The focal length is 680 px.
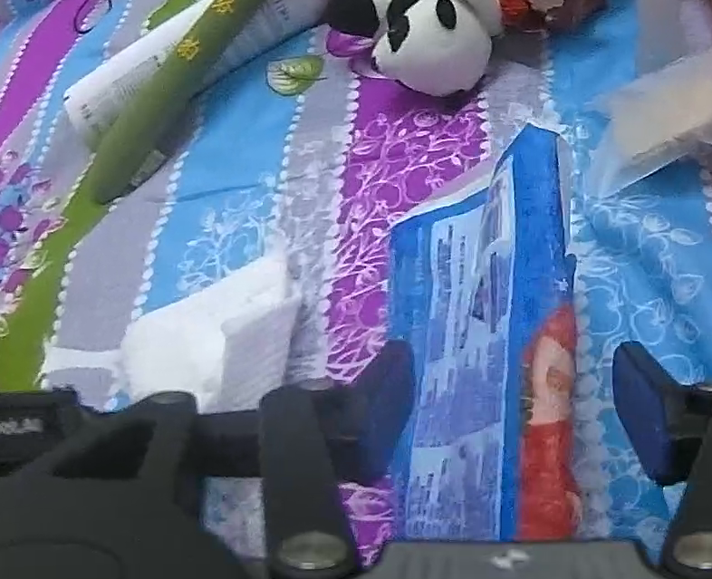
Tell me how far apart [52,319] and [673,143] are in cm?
35.1

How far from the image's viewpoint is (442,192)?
0.322 meters

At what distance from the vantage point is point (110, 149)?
432mm

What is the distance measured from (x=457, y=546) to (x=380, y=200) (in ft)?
0.916

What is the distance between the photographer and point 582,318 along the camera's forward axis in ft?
0.838

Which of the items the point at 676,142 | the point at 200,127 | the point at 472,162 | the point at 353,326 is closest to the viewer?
the point at 676,142

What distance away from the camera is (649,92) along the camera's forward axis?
28.3 cm

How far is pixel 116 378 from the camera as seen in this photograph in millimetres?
341

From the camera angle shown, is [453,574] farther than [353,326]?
No

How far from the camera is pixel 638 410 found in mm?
118

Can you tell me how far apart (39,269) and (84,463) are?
0.363 meters

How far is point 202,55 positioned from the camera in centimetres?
41.3

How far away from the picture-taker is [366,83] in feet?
1.289

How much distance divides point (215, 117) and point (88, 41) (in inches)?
9.35

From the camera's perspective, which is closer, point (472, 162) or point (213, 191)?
point (472, 162)

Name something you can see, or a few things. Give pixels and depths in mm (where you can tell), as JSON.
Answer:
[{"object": "white tube", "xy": [140, 80], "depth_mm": 439}, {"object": "small panda plush", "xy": [434, 35], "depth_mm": 329}, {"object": "blue snack packet", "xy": [493, 324]}, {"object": "clear bag", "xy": [682, 120]}]

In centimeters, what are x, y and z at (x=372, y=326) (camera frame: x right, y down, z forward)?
(0.7, 1.6, 29.5)

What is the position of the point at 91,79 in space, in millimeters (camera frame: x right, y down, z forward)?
(-200, -143, 449)
